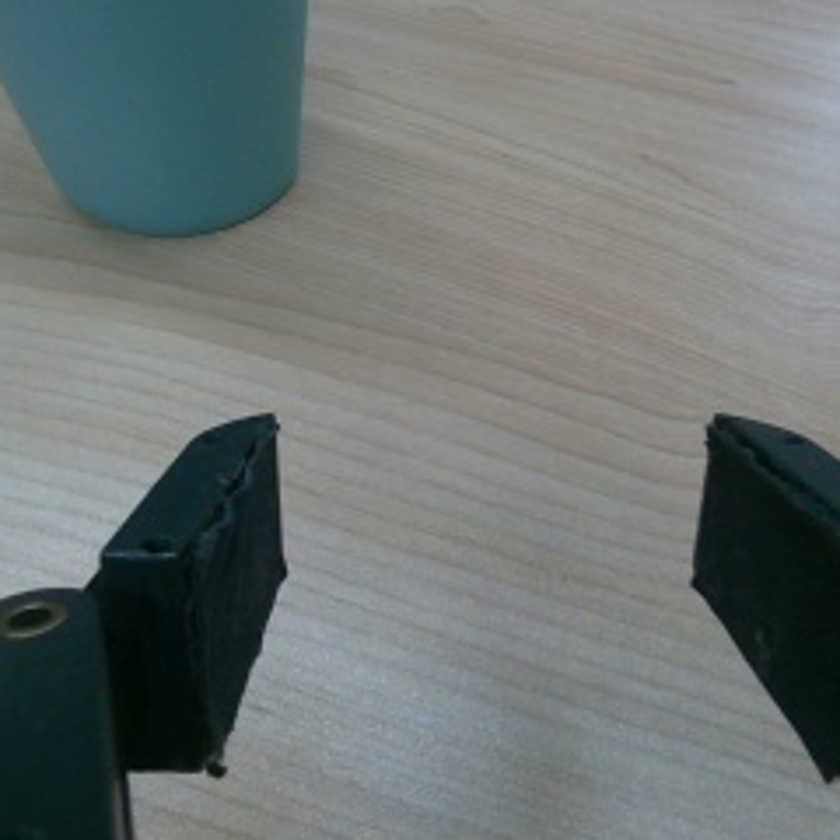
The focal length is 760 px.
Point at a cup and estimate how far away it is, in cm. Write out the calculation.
Pixel: (152, 82)
Opposite edges: (22, 117), (299, 117)
Apparent size = 299 - 22 = 277 px
True size ≈ 6.5 cm
Distance from the camera = focal length · true size / apparent size = 760 · 6.5 / 277 = 17.8 cm
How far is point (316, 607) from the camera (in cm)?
14.8
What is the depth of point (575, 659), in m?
0.146
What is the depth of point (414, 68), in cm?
25.6
